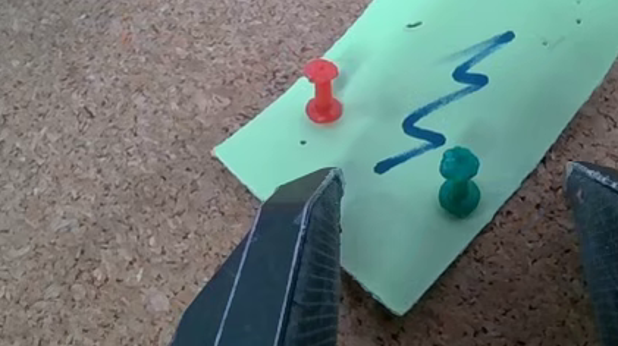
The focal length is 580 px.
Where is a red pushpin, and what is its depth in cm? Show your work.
Location: (323, 109)
Edges: (321, 59), (324, 122)
Apparent span = √((324 - 321)² + (122 - 59)²) = 63 px
Physical span ≈ 1.3 cm
Depth = focal length × physical span / apparent span = 580 × 1.3 / 63 = 12.0 cm
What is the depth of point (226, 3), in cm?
14.1
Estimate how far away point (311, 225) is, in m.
0.090
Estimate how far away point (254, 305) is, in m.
0.068
